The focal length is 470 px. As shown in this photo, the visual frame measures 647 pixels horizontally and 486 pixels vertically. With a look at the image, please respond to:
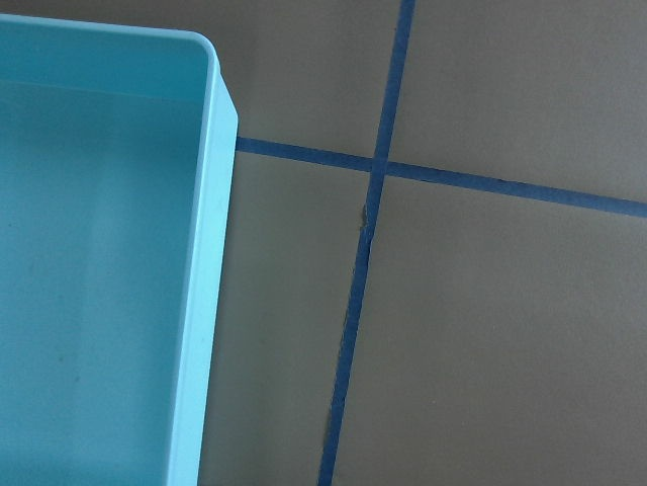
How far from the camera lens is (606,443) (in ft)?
1.111

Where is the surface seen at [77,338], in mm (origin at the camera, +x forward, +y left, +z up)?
(342, 181, -71)

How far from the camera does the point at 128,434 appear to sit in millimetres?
342

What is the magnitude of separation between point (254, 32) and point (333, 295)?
19.8 centimetres

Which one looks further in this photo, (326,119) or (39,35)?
(326,119)

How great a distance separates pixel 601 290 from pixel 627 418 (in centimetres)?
9.6

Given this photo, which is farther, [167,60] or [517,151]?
[517,151]

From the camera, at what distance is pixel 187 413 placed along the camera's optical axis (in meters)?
0.275

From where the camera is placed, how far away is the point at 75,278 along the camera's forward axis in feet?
1.119

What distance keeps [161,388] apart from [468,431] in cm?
22.6

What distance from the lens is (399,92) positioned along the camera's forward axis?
0.336 meters

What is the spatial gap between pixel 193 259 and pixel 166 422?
0.164 m

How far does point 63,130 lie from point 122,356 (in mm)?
171

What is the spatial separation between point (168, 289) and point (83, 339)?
0.239ft

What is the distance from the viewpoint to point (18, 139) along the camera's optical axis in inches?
13.39

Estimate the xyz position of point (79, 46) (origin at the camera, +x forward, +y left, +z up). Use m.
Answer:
(0.268, 0.141, 0.112)

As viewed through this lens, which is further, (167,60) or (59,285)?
(59,285)

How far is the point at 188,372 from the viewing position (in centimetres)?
26.4

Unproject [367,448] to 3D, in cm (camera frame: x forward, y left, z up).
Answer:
(34.2, -3.1, -15.1)

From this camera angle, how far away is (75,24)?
0.804 ft

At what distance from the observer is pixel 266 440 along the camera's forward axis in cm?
34.3
